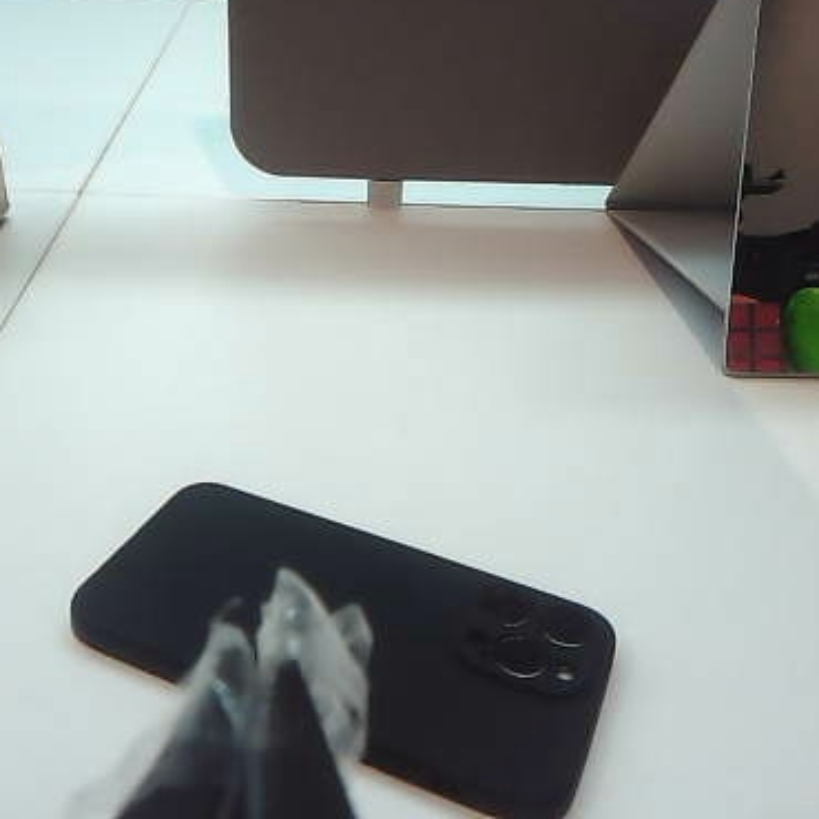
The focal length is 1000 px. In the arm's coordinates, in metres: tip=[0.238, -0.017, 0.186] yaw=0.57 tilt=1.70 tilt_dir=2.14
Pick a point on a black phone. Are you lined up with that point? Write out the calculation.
Black phone: pixel (421, 691)
Going straight down, the gripper lands: below the picture
Offset right in the picture ≈ 0.030 m
Offset up in the picture ≈ 0.155 m
Picture right, in the arm's axes = (cos(yaw), sin(yaw)) = (cos(0.57), sin(0.57)) = (0.842, 0.540)
Picture up, in the arm's axes = (-sin(yaw), cos(yaw)) = (-0.540, 0.842)
Move = offset right × picture right + offset up × picture up = 0.030 × (0.842, 0.540) + 0.155 × (-0.540, 0.842) = (-0.058, 0.147) m
Target = tip + move = (0.238, -0.017) + (-0.058, 0.147) = (0.180, 0.130) m
Distance to move = √((-0.058)² + 0.147²) = 0.158 m
Lined up (within 0.02 m)? 0.158 ≥ 0.02, so no
